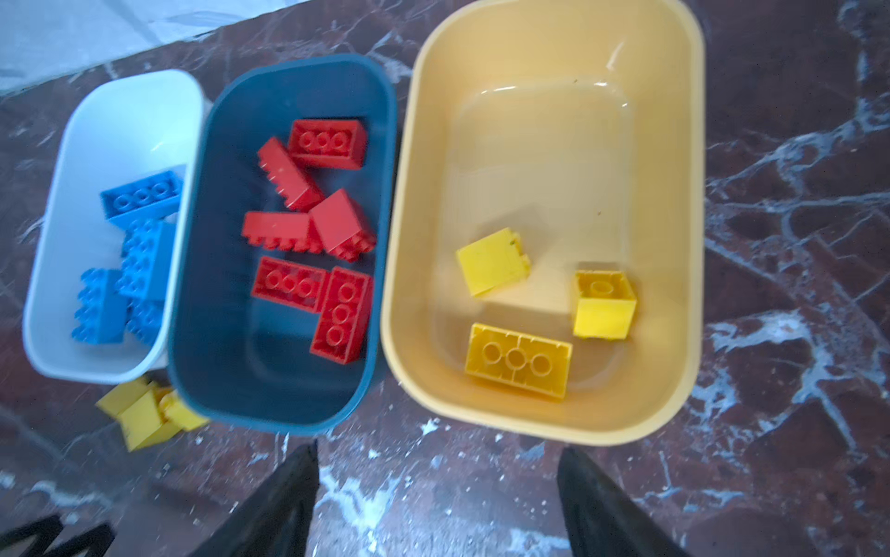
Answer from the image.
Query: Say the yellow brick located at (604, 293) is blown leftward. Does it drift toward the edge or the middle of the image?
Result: the middle
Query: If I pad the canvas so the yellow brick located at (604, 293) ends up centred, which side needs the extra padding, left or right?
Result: right
